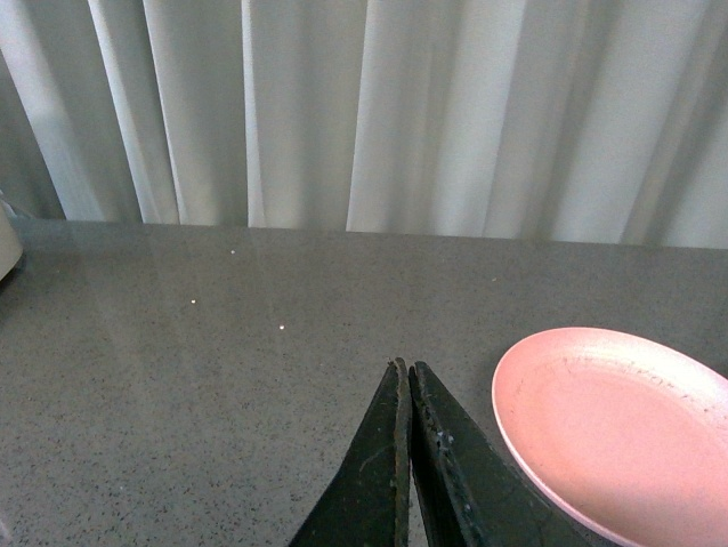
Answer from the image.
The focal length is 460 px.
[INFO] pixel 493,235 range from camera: 28.2 inches
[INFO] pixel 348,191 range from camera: 27.4 inches
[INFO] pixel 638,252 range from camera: 26.5 inches
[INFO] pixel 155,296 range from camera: 22.2 inches
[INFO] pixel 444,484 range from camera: 2.7 inches
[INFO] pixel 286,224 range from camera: 28.6 inches
